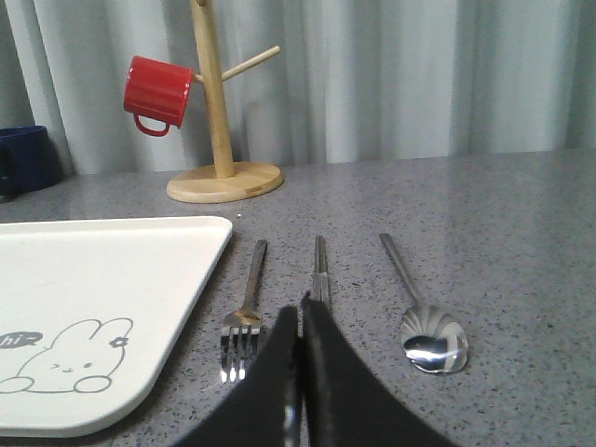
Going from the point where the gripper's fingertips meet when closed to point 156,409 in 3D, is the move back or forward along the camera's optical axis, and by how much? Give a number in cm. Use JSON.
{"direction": "forward", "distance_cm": 12.1}

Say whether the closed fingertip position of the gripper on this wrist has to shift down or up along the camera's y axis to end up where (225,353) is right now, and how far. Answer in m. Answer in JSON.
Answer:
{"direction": "down", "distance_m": 0.048}

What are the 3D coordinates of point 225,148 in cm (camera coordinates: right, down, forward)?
(-8.8, -8.1, 58.1)

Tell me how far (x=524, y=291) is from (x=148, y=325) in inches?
10.09

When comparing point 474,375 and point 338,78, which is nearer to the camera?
point 474,375

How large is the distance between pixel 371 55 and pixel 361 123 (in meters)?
0.092

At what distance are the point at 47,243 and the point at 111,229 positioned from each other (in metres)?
0.059

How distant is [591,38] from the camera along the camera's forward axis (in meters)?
0.607

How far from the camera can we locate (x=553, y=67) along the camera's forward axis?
606 mm

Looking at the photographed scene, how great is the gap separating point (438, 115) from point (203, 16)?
34.3 cm

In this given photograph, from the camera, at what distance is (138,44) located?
63.7 centimetres

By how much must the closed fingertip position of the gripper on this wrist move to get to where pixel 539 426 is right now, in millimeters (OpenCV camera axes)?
(109, 66, 95)

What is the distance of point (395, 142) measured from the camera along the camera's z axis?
674 millimetres

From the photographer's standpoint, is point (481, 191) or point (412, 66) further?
point (412, 66)

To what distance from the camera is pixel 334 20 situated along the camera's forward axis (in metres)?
0.600

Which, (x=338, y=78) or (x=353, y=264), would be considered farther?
(x=338, y=78)

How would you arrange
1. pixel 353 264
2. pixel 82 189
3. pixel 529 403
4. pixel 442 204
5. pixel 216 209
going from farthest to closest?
pixel 82 189 → pixel 216 209 → pixel 442 204 → pixel 353 264 → pixel 529 403

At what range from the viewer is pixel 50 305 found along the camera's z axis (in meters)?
0.340

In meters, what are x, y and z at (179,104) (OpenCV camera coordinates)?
(-0.130, -0.122, 0.518)

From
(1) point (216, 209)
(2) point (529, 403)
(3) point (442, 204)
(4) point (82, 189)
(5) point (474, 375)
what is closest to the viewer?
(2) point (529, 403)

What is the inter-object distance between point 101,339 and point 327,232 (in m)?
0.218

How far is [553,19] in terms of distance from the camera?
58.6 cm

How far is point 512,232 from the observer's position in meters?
0.407

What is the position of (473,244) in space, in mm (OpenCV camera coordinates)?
(151, 27, 391)

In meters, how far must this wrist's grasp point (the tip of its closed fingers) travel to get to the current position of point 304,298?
0.197

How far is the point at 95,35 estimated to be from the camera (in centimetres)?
64.6

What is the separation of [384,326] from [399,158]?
16.69 inches
